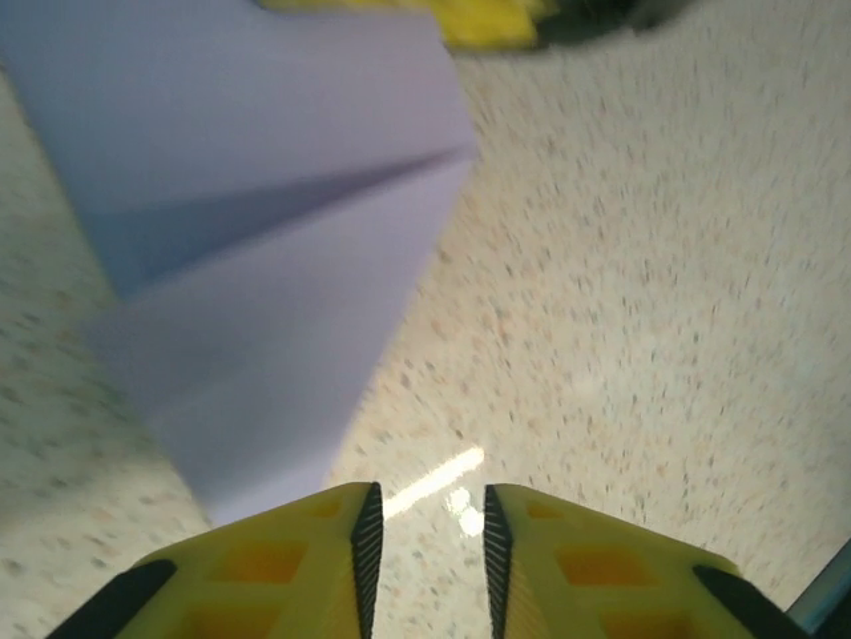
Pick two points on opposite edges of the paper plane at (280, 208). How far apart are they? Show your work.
Actual size ≈ 12.1 cm
Edges: (103, 265), (475, 146)
Size in pixels = √((475 - 103)² + (265 - 146)²) = 391 px
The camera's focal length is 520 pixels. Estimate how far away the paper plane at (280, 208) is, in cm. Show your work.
Distance from the camera = focal length × actual size / size in pixels = 520 × 12.1 / 391 = 16.1 cm
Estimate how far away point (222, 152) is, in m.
0.143
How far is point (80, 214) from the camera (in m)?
0.128
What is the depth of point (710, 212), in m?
0.239
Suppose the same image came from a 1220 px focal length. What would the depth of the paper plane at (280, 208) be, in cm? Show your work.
Distance from the camera = focal length × actual size / size in pixels = 1220 × 12.1 / 391 = 37.8 cm
